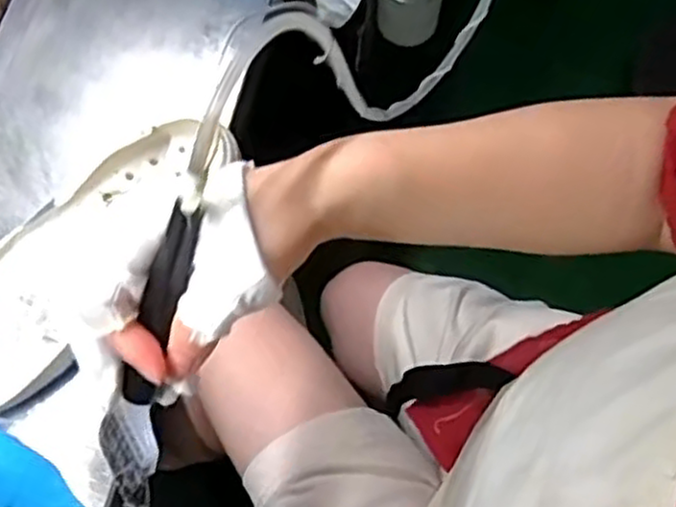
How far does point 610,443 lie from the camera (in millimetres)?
263

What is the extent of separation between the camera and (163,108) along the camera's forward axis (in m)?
0.639

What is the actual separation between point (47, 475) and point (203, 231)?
0.141m

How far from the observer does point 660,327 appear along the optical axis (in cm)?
29.8

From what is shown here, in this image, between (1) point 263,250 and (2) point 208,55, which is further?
(2) point 208,55

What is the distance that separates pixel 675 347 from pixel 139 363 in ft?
0.685

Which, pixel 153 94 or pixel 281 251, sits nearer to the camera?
pixel 281 251

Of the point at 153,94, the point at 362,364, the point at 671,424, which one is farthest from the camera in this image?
the point at 362,364

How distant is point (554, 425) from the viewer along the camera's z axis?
0.296 meters

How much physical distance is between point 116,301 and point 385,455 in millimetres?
281

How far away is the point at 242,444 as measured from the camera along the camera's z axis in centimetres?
53.1

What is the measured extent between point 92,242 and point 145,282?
29.0 cm

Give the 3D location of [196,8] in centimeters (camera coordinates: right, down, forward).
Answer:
(-12.2, -21.0, 66.7)

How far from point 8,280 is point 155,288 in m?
0.294

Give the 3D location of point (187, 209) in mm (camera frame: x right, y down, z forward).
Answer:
(-56, -16, 285)

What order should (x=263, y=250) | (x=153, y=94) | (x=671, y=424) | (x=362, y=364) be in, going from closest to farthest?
(x=671, y=424) → (x=263, y=250) → (x=153, y=94) → (x=362, y=364)

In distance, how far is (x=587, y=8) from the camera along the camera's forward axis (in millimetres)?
1603

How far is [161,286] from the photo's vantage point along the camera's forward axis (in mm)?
308

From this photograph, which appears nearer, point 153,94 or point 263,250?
point 263,250

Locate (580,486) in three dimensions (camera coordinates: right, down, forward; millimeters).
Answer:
(84, 81, 258)

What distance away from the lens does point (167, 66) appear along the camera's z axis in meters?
0.648

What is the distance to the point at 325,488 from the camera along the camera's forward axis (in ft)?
1.630

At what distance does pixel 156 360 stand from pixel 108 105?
0.383m
